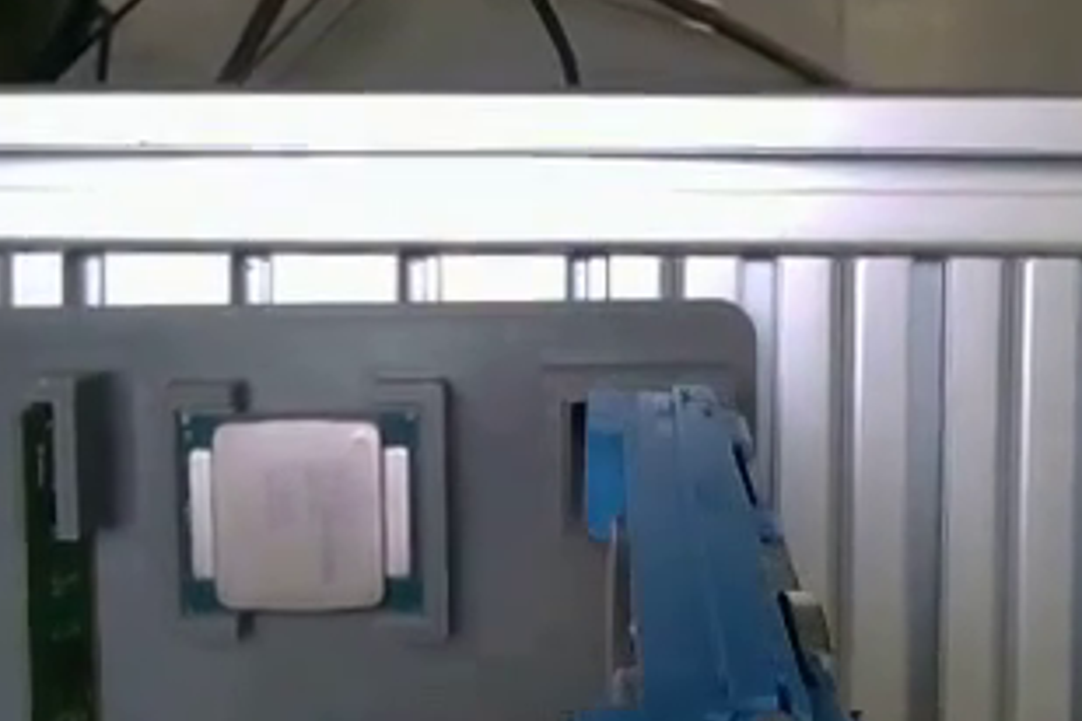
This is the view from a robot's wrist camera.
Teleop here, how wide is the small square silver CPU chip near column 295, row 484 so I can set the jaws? About 3.8 cm, judging by the image.
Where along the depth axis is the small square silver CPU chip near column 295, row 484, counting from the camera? 31.2 cm or so.
